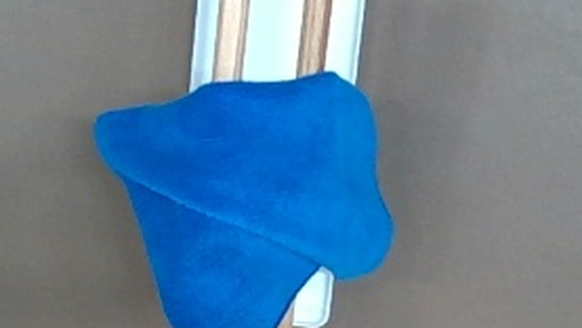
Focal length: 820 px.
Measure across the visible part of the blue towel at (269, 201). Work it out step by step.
Physical span ≈ 14.1 cm
Endpoints: (147, 251), (375, 159)
Span in pixels = √((375 - 147)² + (251 - 159)²) = 246 px
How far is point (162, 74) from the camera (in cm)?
53.2
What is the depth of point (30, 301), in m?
0.556
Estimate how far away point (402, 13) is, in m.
0.525
